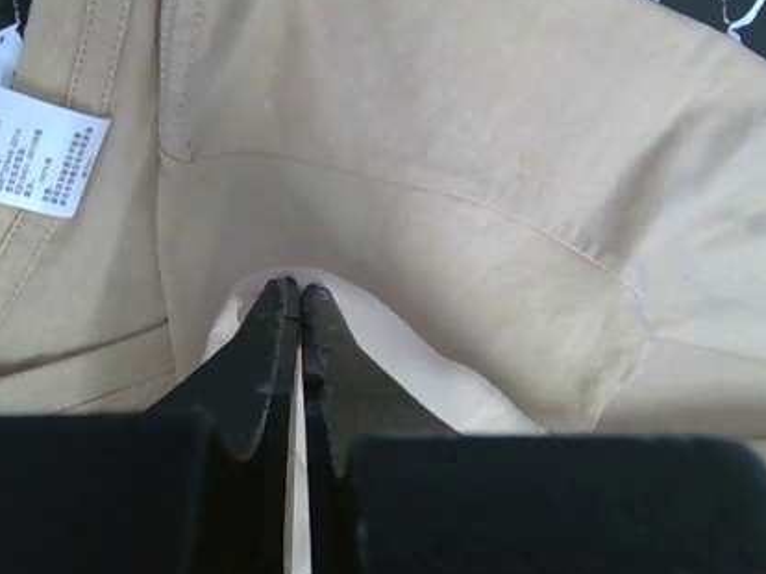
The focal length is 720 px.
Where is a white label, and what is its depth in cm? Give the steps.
Pixel: (36, 156)
Edges: (19, 208), (52, 104)
Size in pixels = √((52 - 19)² + (208 - 104)²) = 109 px
Actual size ≈ 3.1 cm
Depth = focal length × actual size / size in pixels = 720 × 3.1 / 109 = 20.5 cm
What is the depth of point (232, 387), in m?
0.09
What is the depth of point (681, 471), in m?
0.03
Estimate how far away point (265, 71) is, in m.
0.21
